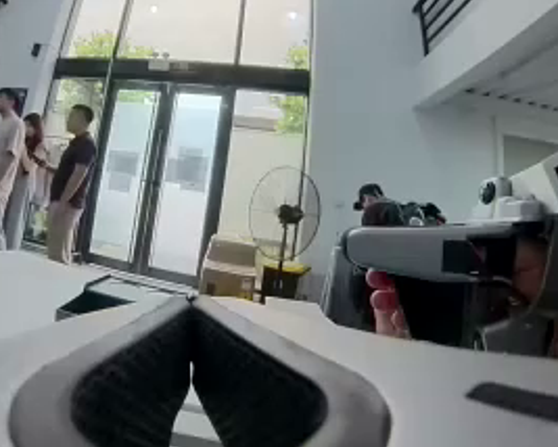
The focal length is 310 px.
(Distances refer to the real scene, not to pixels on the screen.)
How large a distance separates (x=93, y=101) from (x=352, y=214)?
3.54 m

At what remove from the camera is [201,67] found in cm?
350.1

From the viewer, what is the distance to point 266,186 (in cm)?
314.4

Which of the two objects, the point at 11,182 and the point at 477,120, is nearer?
the point at 11,182

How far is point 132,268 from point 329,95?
3.16 metres

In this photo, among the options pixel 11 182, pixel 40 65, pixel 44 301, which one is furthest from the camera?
pixel 40 65

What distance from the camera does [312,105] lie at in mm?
3526

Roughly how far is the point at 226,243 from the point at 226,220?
0.54m

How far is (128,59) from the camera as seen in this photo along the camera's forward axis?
3.37m

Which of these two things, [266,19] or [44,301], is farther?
[266,19]

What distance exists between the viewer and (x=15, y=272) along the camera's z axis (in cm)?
77.1

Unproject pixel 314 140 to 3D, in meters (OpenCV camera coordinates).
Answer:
(0.421, -0.912, 3.554)

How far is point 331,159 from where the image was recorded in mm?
3578

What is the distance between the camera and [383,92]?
140.41 inches

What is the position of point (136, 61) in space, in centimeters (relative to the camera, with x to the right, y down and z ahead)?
(-177.0, -206.3, 338.4)

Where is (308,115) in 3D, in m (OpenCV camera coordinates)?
(0.375, -1.229, 3.599)

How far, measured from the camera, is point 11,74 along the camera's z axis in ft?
9.56

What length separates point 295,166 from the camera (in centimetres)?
378.2

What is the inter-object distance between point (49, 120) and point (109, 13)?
1834mm

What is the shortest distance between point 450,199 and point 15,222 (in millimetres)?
4746

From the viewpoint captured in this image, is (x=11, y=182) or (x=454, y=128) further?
(x=454, y=128)

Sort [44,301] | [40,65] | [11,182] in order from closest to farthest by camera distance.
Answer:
1. [44,301]
2. [11,182]
3. [40,65]

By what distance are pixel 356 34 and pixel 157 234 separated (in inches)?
137.22
